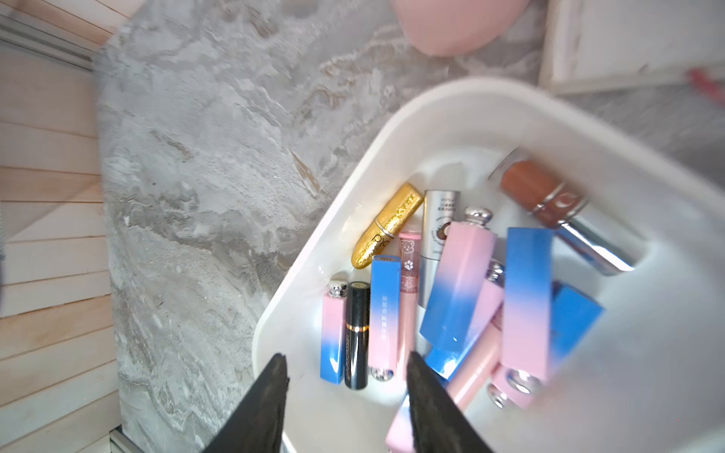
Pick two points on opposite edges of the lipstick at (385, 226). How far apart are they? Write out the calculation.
Real span ≈ 7.4 cm
Opposite edges: (354, 266), (415, 189)
Span in the image = sqrt((415 - 354)^2 + (266 - 189)^2) = 98 px
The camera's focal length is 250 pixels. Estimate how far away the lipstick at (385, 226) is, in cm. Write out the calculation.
Depth = focal length * real span / span in the image = 250 * 7.4 / 98 = 18.9 cm
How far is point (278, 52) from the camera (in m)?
0.259
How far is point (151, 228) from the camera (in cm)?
41.2
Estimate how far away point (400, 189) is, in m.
0.183
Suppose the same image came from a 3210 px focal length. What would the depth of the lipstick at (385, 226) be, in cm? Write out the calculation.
Depth = focal length * real span / span in the image = 3210 * 7.4 / 98 = 242.4 cm
